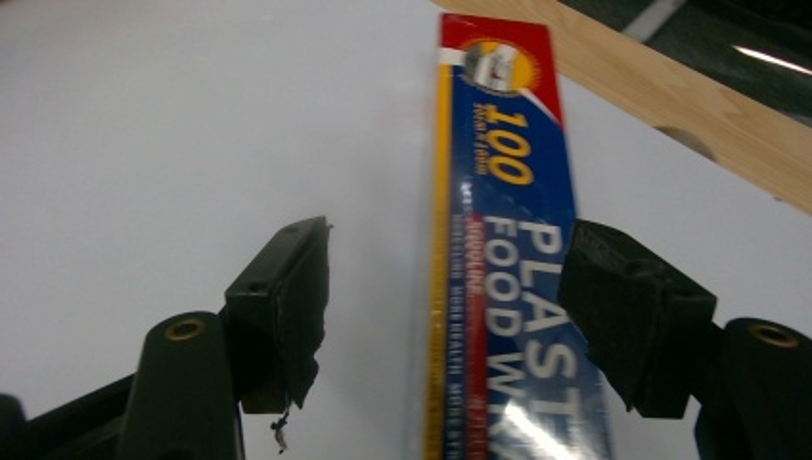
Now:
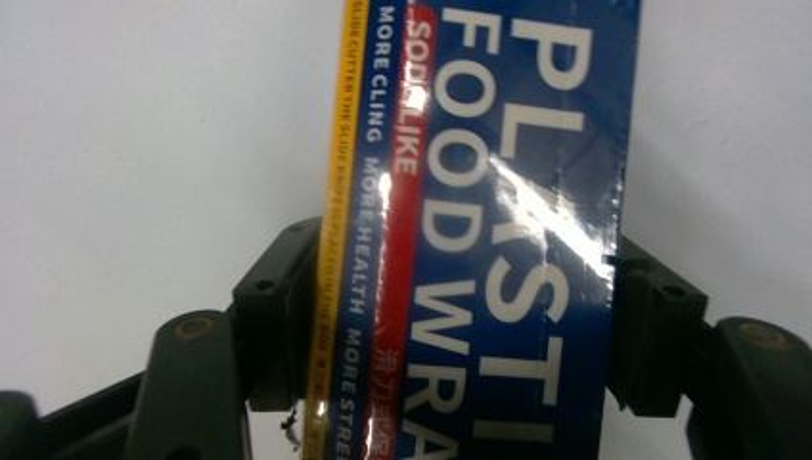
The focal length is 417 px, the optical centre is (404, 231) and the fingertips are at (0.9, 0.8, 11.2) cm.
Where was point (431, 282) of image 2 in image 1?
[496, 354]
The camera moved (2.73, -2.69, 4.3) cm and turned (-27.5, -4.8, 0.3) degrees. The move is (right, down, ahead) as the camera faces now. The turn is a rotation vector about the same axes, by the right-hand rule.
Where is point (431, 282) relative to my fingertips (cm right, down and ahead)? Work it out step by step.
In image 1: (496, 354)
Lens distortion: small
With the camera's turn undone = (496, 354) rotated by (27.5, 4.8, -0.3) degrees = (532, 149)
Disparity in y = 149 − 282 = -133 px
Pixels from centre = 149 − 231 = -82 px
Depth = (focal length × move down − pixels from centre × move ahead) ÷ disparity = (417 × (-2.69) − (-82) × 4.3) ÷ (-133) = (-1121.73 − (-352.6)) ÷ (-133) = -769.13 ÷ (-133) = 5.8 cm
Right of the camera = (x − centre x) × depth ÷ focal length = (431 − 404) × 5.8 ÷ 417 = 0.4 cm
Down from the camera = (y − centre y) × depth ÷ focal length = (282 − 231) × 5.8 ÷ 417 = 0.7 cm
From the fingertips = (right, down, depth) − fingertips = (0.4, 0.7, 5.8) − (0.9, 0.8, 11.2) = (-0.5, -0.1, -5.4) cm
Would the fingertips close on that exact spot? no
